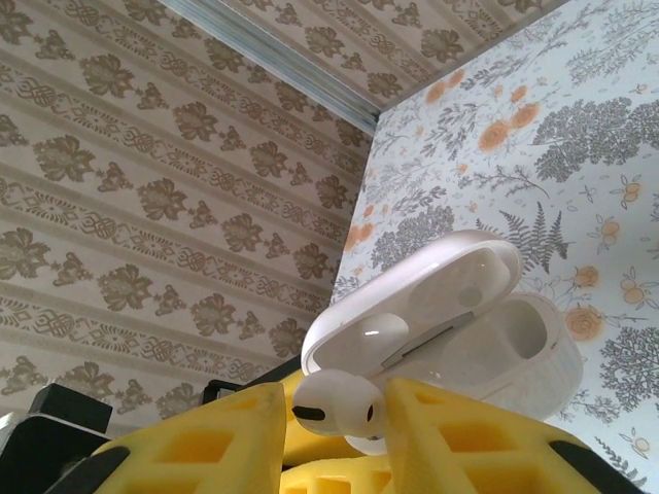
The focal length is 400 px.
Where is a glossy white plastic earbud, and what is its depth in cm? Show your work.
Location: (345, 399)
Endpoints: (292, 398), (384, 408)
Size in the image = √((384 − 292)² + (408 − 398)²) = 93 px
True size ≈ 2.1 cm
Depth = focal length × true size / size in the image = 400 × 2.1 / 93 = 9.0 cm
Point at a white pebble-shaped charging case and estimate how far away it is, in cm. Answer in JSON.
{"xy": [520, 345], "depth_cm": 9.3}
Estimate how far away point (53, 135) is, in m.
0.548
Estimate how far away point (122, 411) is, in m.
0.557
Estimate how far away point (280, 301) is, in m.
0.699
